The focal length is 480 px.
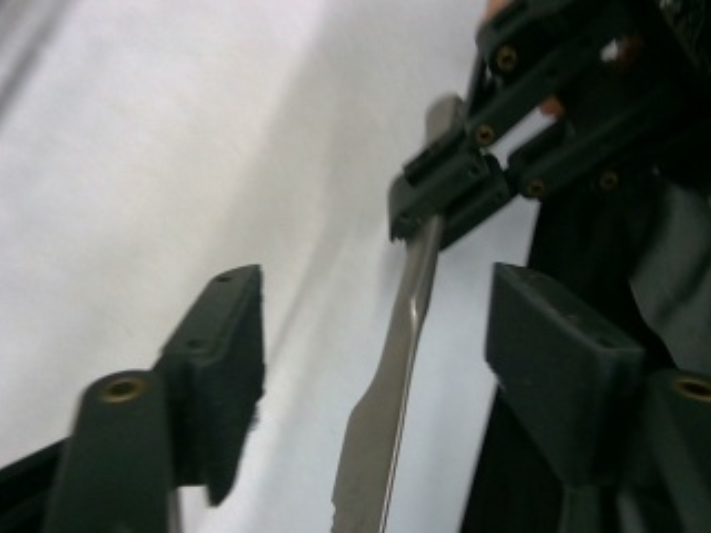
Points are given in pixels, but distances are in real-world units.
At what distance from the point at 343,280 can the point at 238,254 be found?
44 millimetres

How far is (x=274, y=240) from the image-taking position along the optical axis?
0.197 metres

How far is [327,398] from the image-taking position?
18.7 cm

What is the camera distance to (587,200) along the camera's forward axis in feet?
1.000

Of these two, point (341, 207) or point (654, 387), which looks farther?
point (341, 207)

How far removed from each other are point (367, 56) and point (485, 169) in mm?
107

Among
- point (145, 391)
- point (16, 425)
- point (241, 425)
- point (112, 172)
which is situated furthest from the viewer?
point (112, 172)

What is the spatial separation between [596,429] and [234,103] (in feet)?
0.617

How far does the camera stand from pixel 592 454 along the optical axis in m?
0.072

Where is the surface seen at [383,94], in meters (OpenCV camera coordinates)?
(0.013, -0.081, 0.226)

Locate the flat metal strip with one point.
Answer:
(401, 356)

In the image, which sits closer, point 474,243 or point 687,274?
point 474,243

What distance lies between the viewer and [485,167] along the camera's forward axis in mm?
156

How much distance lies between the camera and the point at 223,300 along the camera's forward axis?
0.088 metres

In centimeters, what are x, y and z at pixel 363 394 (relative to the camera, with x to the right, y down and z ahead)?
(0.3, 4.8, 18.2)

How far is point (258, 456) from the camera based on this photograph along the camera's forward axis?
6.92 inches

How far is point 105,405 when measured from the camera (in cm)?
6.2

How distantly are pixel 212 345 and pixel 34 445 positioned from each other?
132 mm
